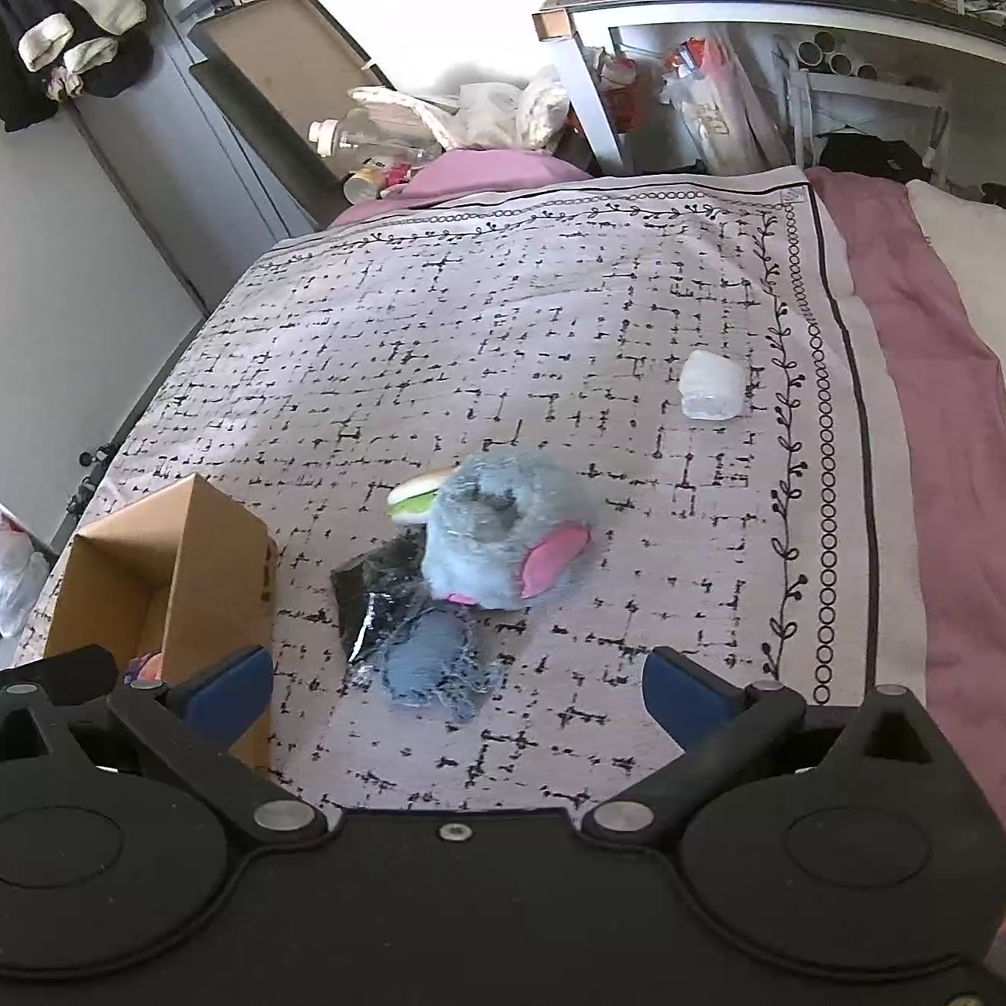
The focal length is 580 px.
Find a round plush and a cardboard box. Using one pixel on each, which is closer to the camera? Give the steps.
Round plush: pixel (509, 525), depth: about 29.1 cm
Cardboard box: pixel (157, 578), depth: about 44.1 cm
Comparison: 29.1 < 44.1
Closer to the camera: round plush
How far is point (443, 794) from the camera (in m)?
0.28
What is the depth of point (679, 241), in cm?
46.3
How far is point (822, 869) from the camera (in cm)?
4.1
